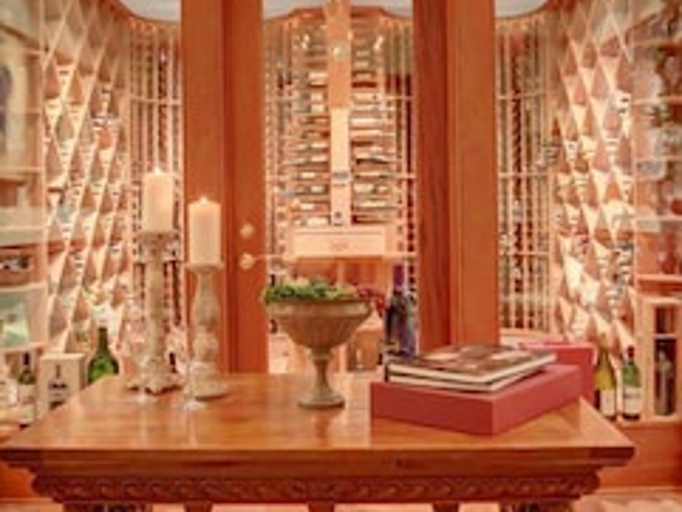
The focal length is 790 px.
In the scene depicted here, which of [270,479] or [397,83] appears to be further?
[397,83]

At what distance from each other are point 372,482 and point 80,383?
2.18 m

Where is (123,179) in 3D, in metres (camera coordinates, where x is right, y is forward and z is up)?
(-0.97, 3.51, 0.35)

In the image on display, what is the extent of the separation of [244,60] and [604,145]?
1.56 m

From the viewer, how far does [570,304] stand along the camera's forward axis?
11.1 feet

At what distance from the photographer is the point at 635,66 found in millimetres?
3236

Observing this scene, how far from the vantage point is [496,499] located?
55.7 inches

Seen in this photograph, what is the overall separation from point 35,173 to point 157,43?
0.76 meters

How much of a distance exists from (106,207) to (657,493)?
8.50 feet

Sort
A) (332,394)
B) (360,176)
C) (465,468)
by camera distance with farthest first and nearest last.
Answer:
1. (360,176)
2. (332,394)
3. (465,468)

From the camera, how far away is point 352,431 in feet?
4.84

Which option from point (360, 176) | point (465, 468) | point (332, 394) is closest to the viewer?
point (465, 468)

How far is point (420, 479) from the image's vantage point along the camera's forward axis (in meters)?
1.40

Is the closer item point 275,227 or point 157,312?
point 157,312

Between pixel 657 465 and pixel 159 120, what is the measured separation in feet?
8.05

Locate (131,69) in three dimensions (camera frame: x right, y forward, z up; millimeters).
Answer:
(-904, 3389, 815)

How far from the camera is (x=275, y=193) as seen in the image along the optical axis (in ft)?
10.3

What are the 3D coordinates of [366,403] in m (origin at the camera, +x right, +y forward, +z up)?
(0.05, 1.67, -0.31)

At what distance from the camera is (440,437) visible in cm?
143

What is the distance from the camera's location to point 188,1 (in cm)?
306

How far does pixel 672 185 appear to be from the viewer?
126 inches

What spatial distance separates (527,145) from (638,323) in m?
0.86

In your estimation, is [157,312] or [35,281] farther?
[35,281]
